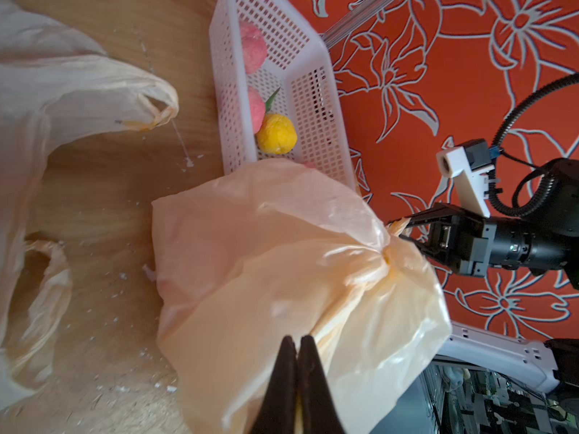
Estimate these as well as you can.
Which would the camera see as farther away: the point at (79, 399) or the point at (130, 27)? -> point at (130, 27)
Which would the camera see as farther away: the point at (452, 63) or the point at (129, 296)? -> point at (452, 63)
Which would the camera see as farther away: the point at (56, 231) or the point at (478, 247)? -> point at (478, 247)
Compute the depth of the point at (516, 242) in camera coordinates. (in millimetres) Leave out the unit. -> 282
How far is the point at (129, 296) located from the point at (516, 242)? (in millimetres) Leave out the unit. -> 435
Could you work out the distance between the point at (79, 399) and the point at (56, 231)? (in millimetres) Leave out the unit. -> 135
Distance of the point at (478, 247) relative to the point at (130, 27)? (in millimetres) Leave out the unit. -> 487
